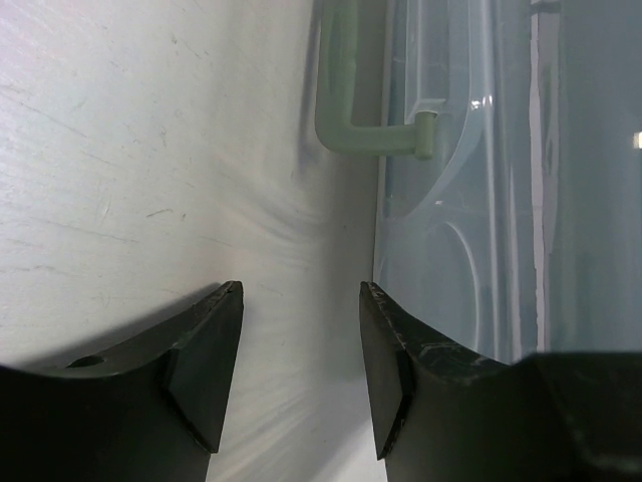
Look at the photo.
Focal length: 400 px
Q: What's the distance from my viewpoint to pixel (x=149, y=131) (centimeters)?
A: 11.0
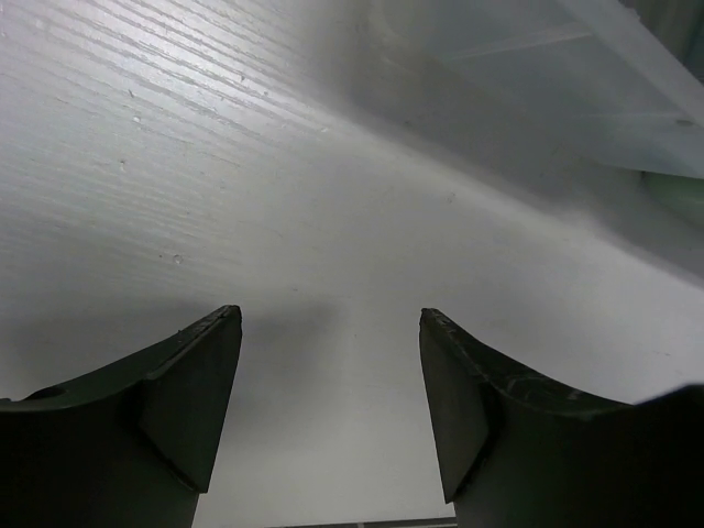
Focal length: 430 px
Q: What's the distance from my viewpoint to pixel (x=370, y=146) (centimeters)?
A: 20.7
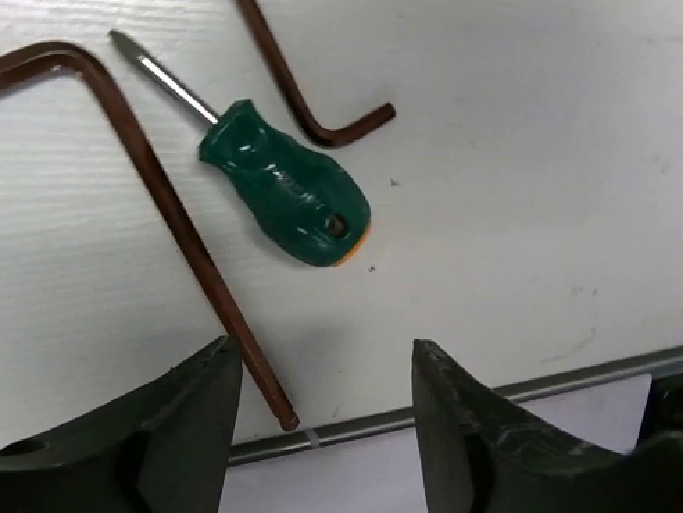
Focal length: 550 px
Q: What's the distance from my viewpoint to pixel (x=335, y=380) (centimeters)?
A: 22.7
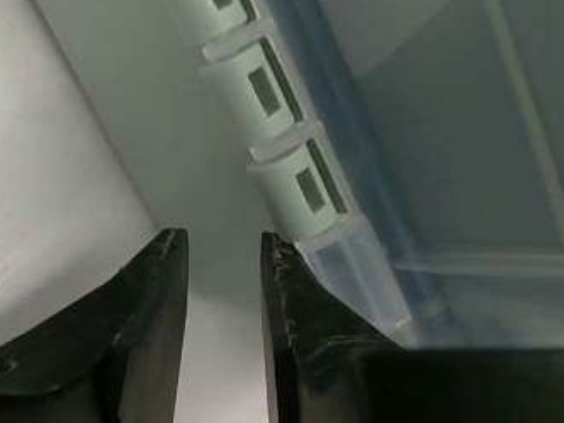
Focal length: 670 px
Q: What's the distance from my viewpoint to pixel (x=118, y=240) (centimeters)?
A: 21.7
